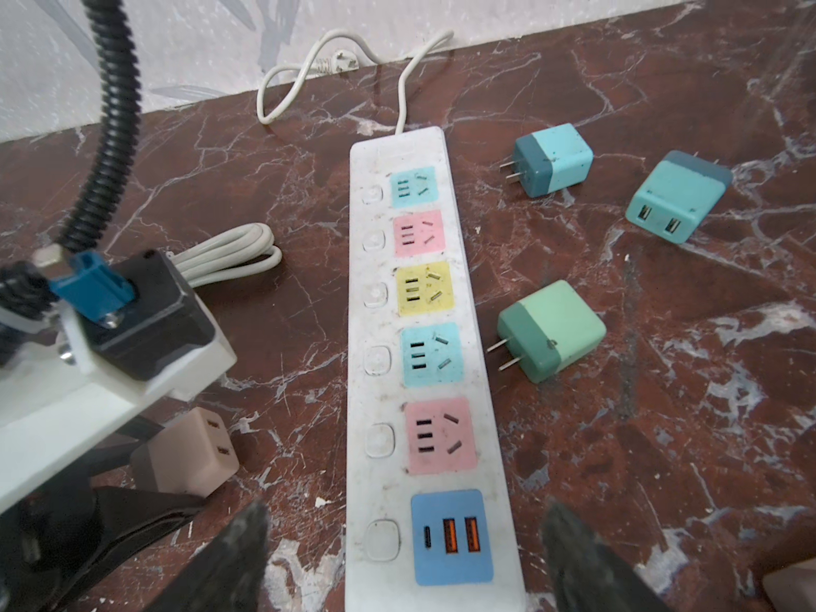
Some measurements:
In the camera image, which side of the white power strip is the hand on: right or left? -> left
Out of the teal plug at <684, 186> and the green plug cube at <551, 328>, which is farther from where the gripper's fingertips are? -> the teal plug
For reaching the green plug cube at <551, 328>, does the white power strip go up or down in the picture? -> up
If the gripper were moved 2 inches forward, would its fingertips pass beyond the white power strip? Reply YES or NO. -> YES
